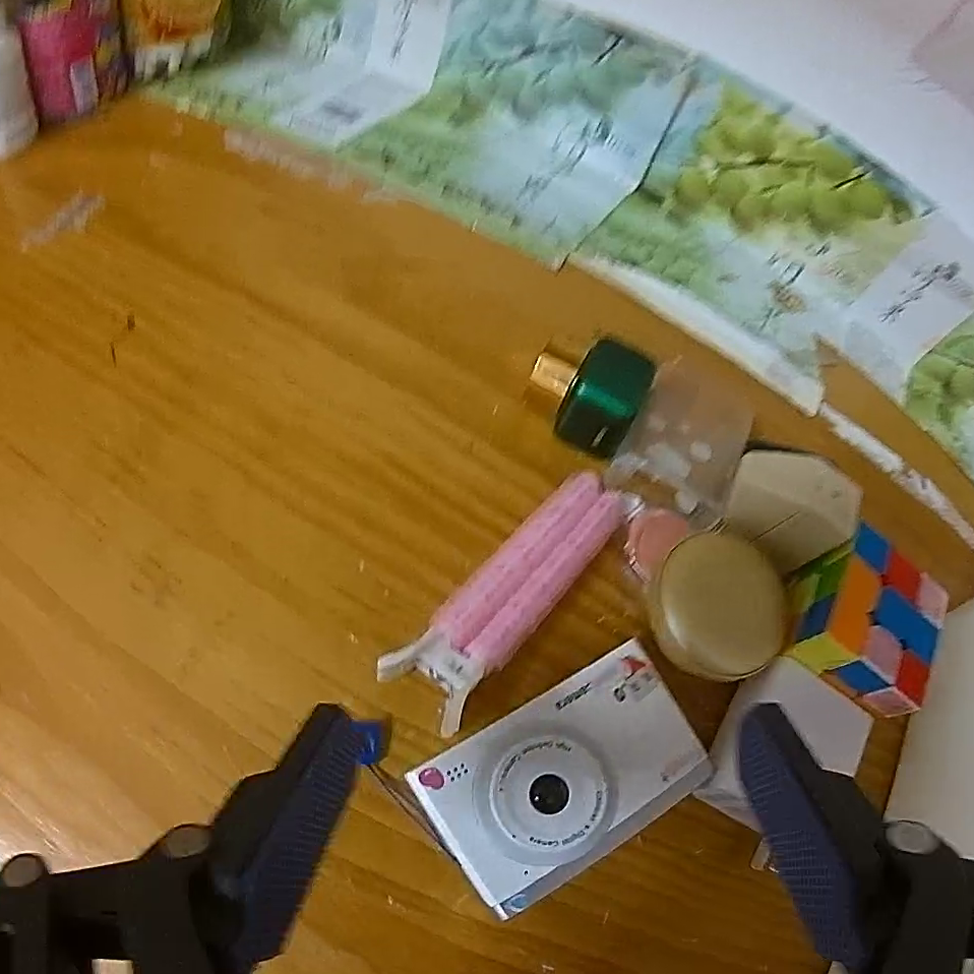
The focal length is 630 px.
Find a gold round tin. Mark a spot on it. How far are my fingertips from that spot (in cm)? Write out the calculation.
Where the fingertips would meet: pixel (539, 712), depth ≈ 13.1 cm
Gold round tin: pixel (724, 603), depth ≈ 20.9 cm
Forward = object depth - fingertip depth = 20.9 - 13.1 = 7.8 cm
Right of the fingertips ≈ 6.3 cm
Down from the fingertips ≈ -1.6 cm
Distance = √(forward² + right² + down²) = √(7.8² + 6.3² + (-1.6)²) = 10.2 cm
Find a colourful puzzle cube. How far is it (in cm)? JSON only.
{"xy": [869, 617], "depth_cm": 19.9}
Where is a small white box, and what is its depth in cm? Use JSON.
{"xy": [834, 729], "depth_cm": 20.6}
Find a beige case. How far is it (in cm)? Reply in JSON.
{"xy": [798, 496], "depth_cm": 20.6}
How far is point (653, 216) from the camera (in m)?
0.336
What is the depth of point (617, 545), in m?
0.244
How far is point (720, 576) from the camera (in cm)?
21.2
